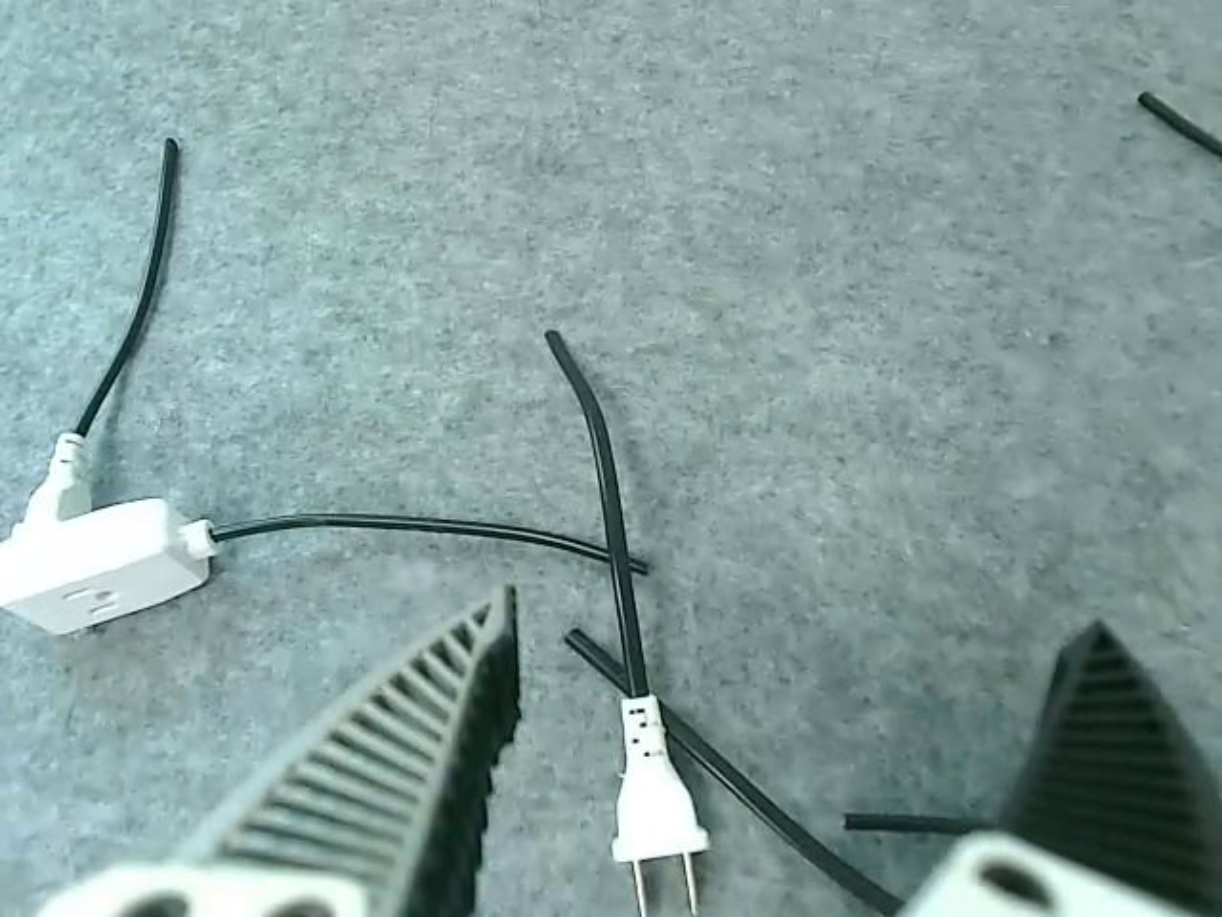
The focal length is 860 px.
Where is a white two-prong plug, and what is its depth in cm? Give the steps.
Position in the image: (655, 812)
Endpoints: (617, 806), (694, 806)
Size in pixels = 694 - 617 = 77 px
Physical size ≈ 1.9 cm
Distance = focal length · physical size / size in pixels = 860 · 1.9 / 77 = 21.2 cm
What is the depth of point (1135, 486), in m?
0.251
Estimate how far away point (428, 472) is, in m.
0.266
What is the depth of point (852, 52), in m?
0.320
